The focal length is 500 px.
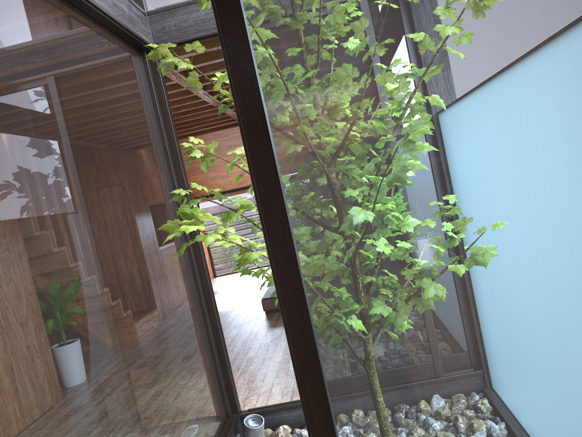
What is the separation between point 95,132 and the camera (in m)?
2.14

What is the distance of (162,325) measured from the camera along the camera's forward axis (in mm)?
2403

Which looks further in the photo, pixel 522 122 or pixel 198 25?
pixel 198 25

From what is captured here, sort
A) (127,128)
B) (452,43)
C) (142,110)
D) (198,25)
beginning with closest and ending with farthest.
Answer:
1. (452,43)
2. (127,128)
3. (142,110)
4. (198,25)

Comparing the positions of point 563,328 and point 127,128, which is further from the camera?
point 127,128

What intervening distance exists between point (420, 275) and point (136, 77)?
7.69 ft

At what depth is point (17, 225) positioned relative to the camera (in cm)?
150

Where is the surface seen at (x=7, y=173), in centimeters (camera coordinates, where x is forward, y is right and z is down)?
(150, -87, -14)

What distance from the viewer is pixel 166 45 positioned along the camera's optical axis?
6.56 feet

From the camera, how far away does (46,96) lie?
5.93 feet

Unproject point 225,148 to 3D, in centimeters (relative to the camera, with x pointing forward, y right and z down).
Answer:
(828, -121, -120)

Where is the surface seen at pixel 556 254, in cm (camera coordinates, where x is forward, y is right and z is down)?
(91, 46, 6)

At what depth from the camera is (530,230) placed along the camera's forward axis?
91cm

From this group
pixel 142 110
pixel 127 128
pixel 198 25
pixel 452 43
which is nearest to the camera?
pixel 452 43

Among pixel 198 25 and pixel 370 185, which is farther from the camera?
pixel 198 25

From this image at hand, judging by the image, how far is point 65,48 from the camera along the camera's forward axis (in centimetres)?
202

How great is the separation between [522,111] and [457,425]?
588 mm

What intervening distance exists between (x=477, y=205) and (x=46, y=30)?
69.5 inches

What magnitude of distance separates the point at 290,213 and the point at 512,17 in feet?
1.71

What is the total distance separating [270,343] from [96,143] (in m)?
2.82

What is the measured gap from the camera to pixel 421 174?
0.91 meters

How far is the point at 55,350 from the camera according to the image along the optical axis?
155cm

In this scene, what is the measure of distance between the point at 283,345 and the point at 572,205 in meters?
3.69
